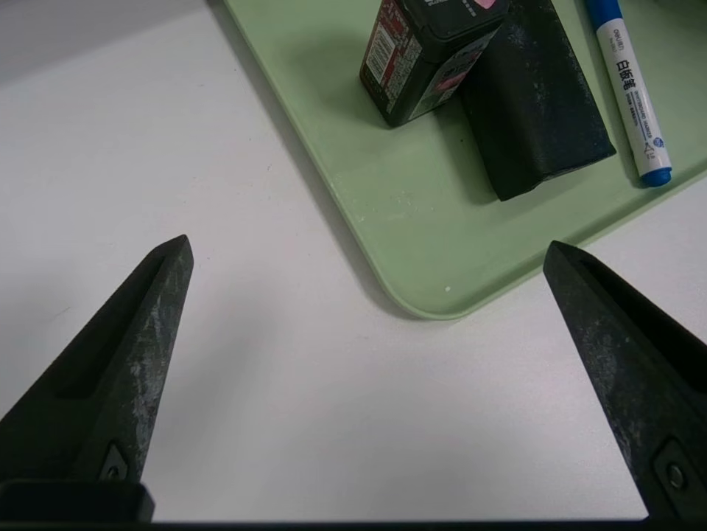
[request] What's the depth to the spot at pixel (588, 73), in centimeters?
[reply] 31.0
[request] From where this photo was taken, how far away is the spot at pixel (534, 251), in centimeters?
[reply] 27.9
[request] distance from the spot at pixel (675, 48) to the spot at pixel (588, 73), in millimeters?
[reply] 72
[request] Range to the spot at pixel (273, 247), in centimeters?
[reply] 25.3
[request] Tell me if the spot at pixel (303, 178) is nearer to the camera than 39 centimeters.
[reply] Yes.
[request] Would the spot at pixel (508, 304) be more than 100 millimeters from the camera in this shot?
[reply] Yes.
